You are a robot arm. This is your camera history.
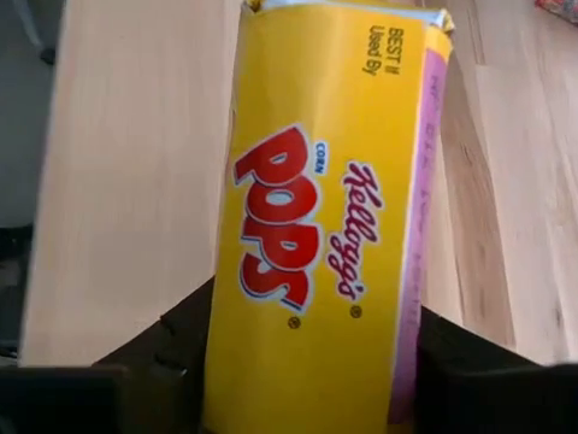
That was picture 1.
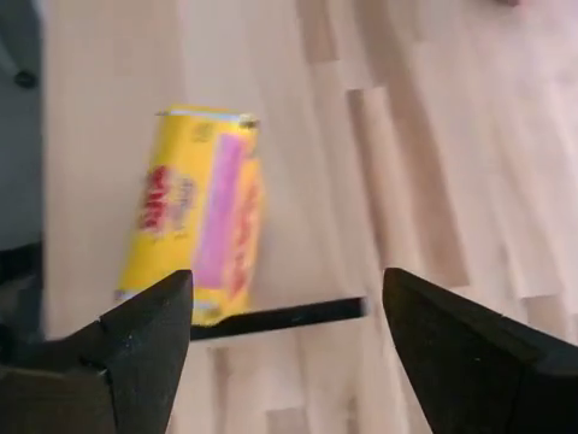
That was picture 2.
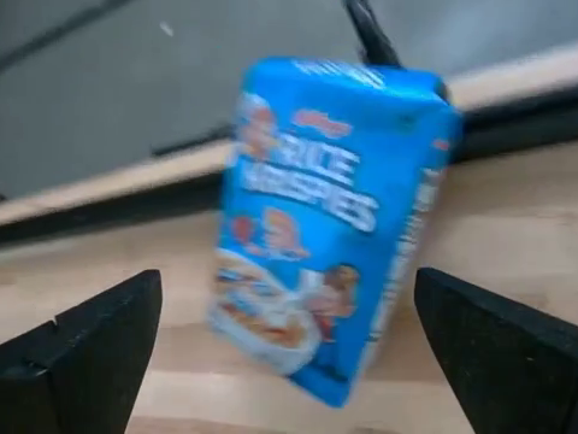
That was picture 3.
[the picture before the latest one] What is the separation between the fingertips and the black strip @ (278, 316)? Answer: About 11.4 cm.
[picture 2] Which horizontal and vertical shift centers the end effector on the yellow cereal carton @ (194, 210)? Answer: Left 3.2 cm, up 1.1 cm.
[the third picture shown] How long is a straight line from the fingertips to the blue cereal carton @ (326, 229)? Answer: About 4.5 cm.
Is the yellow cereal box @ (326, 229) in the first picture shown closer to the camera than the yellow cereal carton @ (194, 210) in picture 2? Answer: Yes.
